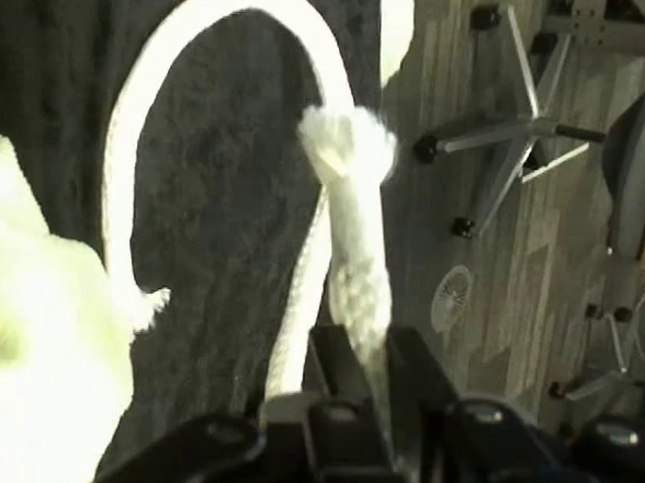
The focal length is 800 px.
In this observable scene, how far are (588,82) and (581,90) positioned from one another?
47 millimetres

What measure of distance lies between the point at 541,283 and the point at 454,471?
2.951 meters

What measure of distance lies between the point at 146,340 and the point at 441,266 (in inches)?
80.87

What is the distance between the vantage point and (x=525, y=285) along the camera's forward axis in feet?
9.464

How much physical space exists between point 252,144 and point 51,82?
4.64 inches

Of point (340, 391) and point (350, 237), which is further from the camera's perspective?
point (350, 237)

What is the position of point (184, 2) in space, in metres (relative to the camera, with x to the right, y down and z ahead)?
(-0.057, -0.099, 0.332)

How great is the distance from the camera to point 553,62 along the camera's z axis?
8.111 ft

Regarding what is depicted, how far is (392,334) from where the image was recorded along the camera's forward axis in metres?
0.165

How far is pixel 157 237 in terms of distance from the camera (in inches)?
14.14

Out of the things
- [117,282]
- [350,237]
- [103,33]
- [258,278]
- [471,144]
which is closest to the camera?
[350,237]

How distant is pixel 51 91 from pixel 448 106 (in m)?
1.929

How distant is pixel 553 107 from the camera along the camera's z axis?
2602mm

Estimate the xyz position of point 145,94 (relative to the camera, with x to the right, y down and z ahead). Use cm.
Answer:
(-7.4, -6.1, 32.9)

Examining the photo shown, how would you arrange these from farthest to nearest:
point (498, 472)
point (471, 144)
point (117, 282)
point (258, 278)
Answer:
1. point (471, 144)
2. point (258, 278)
3. point (117, 282)
4. point (498, 472)

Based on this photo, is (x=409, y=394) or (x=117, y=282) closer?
(x=409, y=394)

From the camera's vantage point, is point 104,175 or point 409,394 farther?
point 104,175

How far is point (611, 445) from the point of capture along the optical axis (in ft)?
0.401

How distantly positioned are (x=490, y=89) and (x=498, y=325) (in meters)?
0.895

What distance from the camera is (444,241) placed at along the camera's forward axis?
7.698ft

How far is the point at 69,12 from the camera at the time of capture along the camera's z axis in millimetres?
291

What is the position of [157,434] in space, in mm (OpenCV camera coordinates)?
(-84, 98, 399)

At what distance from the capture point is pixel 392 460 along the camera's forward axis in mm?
113
